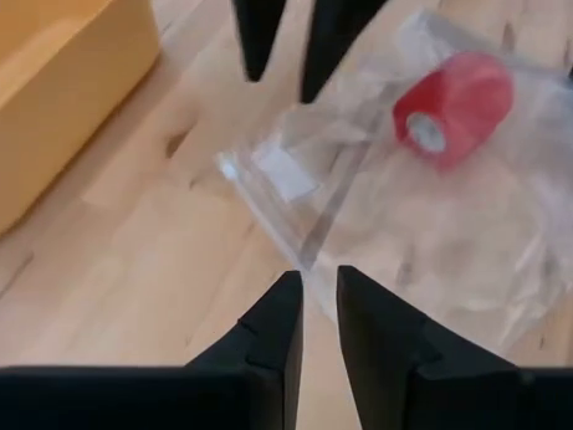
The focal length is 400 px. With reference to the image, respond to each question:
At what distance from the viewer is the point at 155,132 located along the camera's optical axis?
32.9cm

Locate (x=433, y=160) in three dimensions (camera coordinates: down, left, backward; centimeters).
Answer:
(-3.7, -10.1, -28.1)

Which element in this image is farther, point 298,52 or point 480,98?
point 298,52

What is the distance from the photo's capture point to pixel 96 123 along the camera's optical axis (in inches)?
12.76

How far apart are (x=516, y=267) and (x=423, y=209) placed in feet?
0.209

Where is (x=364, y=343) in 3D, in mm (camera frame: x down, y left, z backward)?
(26, -15, -80)

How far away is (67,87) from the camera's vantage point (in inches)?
11.12

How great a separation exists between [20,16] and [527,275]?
1.633ft

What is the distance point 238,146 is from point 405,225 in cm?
13.9

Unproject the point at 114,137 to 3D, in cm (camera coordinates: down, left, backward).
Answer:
(-6.4, 14.2, -33.1)

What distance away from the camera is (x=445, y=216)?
0.259 meters

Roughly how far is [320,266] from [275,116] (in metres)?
0.135

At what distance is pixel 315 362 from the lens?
0.221m

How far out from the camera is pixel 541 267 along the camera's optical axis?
0.235 meters

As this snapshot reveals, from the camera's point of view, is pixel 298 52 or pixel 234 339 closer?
pixel 234 339

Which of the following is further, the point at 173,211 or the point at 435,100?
the point at 173,211

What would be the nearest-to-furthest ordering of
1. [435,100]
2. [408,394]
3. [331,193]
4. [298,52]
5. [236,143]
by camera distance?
1. [408,394]
2. [435,100]
3. [331,193]
4. [236,143]
5. [298,52]

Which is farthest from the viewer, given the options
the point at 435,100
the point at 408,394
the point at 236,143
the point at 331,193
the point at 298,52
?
the point at 298,52

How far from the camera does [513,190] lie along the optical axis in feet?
0.863

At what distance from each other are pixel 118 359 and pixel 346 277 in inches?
7.43

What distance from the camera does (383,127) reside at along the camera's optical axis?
11.96 inches

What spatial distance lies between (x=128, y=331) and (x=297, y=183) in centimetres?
14.6

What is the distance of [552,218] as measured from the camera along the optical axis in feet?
0.820
